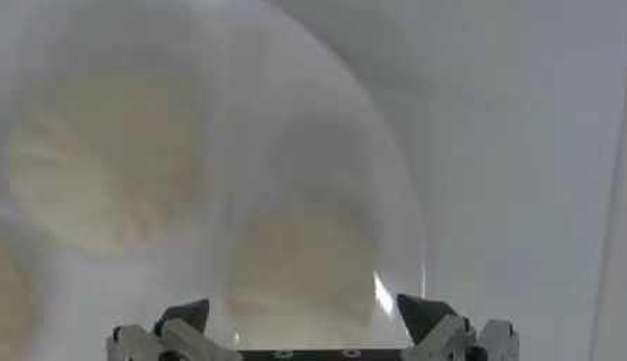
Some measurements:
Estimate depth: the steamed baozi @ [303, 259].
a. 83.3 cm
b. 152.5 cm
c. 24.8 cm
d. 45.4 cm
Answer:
c
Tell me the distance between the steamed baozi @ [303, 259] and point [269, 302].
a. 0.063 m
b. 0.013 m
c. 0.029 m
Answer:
c
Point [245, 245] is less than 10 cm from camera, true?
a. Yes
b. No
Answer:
b
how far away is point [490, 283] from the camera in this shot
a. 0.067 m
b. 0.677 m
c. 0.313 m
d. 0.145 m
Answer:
c
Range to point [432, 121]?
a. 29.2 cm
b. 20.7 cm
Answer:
a
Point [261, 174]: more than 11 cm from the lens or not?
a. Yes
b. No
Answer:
a
